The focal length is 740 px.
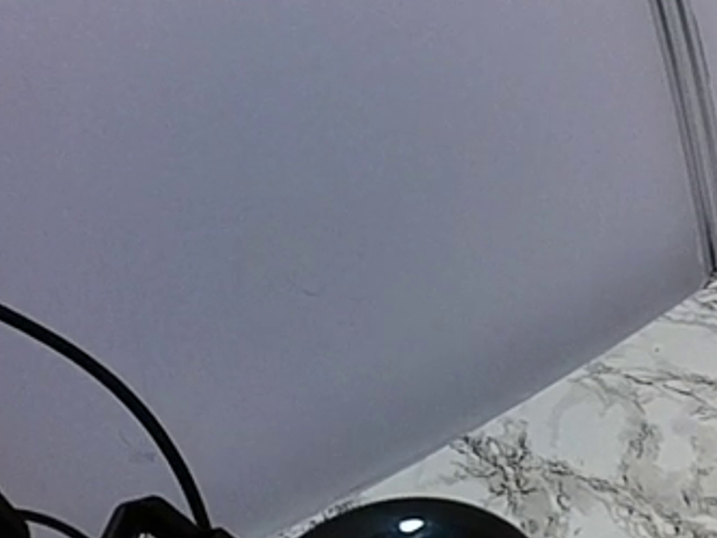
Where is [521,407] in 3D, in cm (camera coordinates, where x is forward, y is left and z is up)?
(64.0, -14.3, -12.3)

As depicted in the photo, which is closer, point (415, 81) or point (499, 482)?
point (499, 482)

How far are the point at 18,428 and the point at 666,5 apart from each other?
733mm

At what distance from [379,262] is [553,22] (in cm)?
28.2

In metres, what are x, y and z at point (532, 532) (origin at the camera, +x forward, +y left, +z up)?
(0.494, -0.121, -0.187)

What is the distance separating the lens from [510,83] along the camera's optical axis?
25.99 inches

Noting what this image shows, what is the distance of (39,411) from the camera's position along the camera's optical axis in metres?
0.572

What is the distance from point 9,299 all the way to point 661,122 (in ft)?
2.132

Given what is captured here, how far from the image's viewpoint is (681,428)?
1.745 ft

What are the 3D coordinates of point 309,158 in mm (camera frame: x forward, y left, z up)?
(610, 40, 91)

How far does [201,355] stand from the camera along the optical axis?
24.07 inches

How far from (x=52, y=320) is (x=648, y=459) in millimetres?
474

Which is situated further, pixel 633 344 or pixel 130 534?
pixel 633 344

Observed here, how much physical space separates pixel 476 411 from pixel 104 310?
0.365 metres

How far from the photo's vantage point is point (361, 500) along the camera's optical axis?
610 mm

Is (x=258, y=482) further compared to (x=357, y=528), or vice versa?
(x=258, y=482)

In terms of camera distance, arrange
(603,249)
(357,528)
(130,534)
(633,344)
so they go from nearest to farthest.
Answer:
(357,528) → (130,534) → (633,344) → (603,249)

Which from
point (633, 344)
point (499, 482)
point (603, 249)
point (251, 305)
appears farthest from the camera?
point (603, 249)

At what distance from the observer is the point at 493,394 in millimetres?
719

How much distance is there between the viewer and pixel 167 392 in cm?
60.7

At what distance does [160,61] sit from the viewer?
1.811 ft

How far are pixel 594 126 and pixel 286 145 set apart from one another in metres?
0.313

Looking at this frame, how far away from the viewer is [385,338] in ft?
2.188
